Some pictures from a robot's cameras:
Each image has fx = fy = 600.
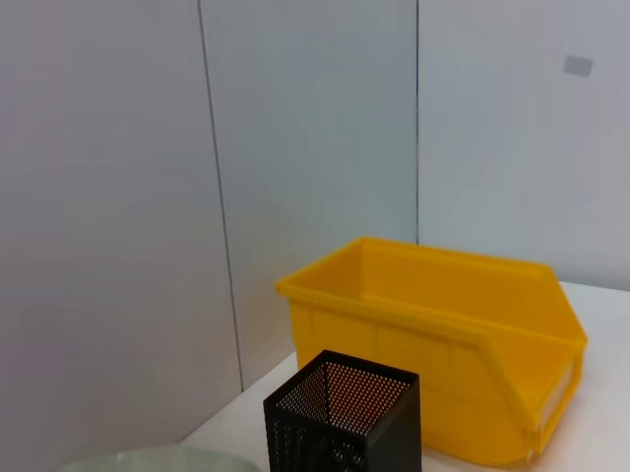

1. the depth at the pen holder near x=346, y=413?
Somewhere near 41.5 cm.
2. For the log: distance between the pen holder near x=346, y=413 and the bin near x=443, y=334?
Looks like 8.7 cm.
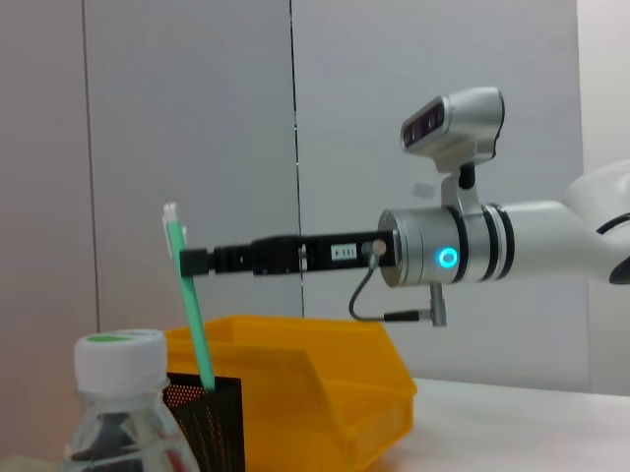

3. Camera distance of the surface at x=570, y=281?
About 76.9 cm.
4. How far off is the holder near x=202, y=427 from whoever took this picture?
38.6 cm or so.
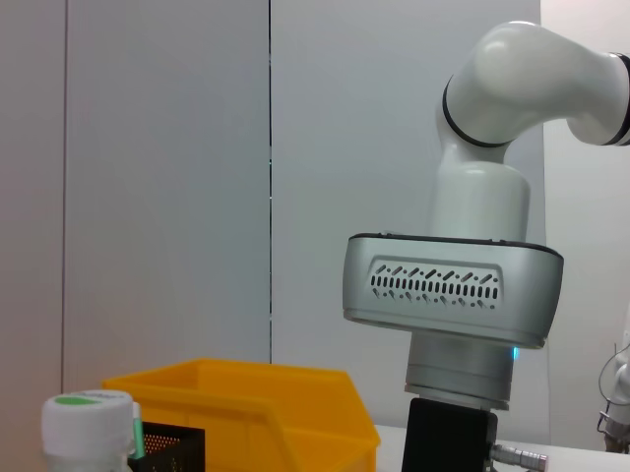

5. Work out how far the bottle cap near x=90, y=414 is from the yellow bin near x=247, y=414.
It's about 27.9 cm.
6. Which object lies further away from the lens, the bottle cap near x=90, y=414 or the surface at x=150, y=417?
The surface at x=150, y=417 is further away.
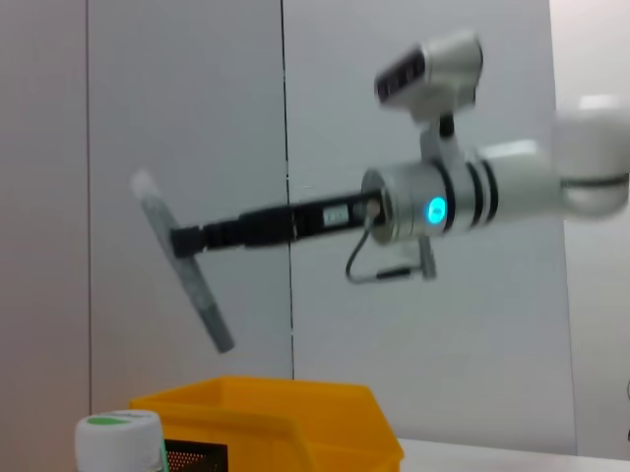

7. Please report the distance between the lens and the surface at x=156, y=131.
Looks like 69.8 cm.
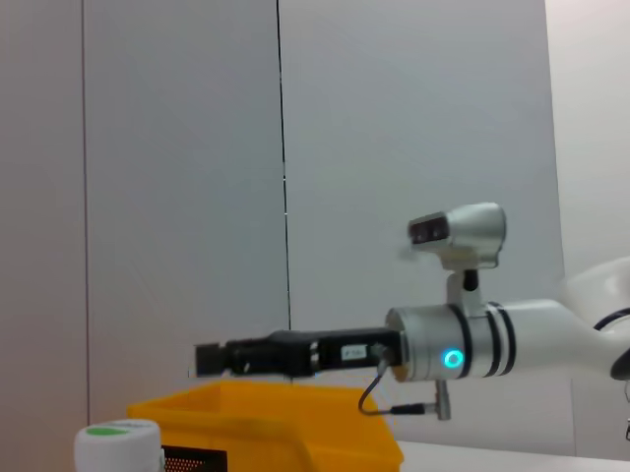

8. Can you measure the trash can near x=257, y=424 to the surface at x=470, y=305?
Around 19.4 cm.
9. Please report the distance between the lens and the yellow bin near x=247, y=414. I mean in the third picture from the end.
It's about 47.5 cm away.
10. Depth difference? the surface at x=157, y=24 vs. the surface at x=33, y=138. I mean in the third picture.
That's about 16.2 cm.
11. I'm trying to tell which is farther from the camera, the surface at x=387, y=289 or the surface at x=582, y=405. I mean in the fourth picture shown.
That's the surface at x=582, y=405.
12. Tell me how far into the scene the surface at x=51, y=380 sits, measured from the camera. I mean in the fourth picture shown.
The camera is 55.1 cm from the surface at x=51, y=380.
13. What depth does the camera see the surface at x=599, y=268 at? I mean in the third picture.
That's 210.4 cm.
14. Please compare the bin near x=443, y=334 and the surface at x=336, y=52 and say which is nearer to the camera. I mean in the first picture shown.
The nearer one is the bin near x=443, y=334.
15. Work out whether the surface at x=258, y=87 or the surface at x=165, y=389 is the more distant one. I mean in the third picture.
Farther: the surface at x=258, y=87
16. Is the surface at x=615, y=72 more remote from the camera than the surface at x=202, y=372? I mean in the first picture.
yes
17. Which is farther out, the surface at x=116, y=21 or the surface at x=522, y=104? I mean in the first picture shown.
That's the surface at x=522, y=104.
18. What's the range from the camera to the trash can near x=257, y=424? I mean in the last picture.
It's about 48.7 cm away.
